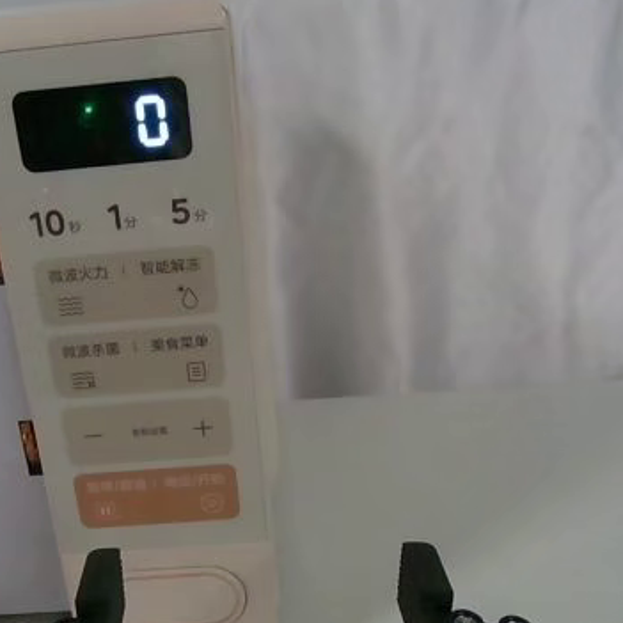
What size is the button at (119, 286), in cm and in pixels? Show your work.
Actual size ≈ 5.7 cm
Opposite edges: (38, 293), (214, 279)
Size in the image = √((214 - 38)² + (293 - 279)²) = 177 px
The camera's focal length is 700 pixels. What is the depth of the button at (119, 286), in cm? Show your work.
Distance = focal length × actual size / size in the image = 700 × 5.7 / 177 = 22.5 cm
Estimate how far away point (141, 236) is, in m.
0.221
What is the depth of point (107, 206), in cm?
21.8
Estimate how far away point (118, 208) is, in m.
0.218
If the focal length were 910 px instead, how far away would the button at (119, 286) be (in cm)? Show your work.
Distance = focal length × actual size / size in the image = 910 × 5.7 / 177 = 29.3 cm
